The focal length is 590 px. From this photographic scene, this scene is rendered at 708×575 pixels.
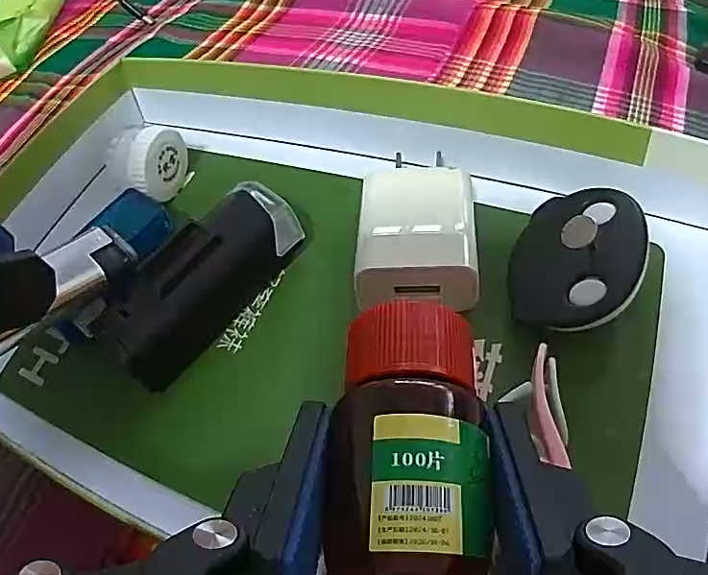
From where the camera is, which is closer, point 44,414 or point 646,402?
point 646,402

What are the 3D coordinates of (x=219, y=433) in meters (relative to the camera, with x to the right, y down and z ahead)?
(-0.036, 0.038, 0.149)

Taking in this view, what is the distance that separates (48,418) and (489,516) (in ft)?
0.426

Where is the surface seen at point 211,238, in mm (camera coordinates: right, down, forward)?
(-39, -13, 159)

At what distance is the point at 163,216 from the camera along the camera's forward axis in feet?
0.598

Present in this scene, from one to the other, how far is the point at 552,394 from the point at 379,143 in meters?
0.104

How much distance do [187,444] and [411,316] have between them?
0.073 metres

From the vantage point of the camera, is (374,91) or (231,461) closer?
(231,461)

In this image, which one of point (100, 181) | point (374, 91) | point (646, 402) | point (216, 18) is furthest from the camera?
point (216, 18)

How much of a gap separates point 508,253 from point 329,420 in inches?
3.40

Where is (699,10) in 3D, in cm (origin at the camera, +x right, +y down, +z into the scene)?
(19.1, -15.6, 26.3)

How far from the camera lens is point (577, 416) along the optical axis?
0.139 meters

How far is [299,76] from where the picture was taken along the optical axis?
18.8cm

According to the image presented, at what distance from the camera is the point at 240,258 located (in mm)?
161

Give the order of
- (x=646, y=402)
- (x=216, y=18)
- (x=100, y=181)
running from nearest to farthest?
(x=646, y=402) → (x=100, y=181) → (x=216, y=18)

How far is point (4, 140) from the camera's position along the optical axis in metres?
0.260

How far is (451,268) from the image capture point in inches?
5.79

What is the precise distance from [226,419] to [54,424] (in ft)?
0.181

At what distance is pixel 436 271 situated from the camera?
14.8 centimetres

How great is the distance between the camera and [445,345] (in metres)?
0.114

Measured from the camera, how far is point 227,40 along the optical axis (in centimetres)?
27.7

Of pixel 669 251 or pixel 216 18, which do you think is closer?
pixel 669 251

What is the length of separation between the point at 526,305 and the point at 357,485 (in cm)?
7.5
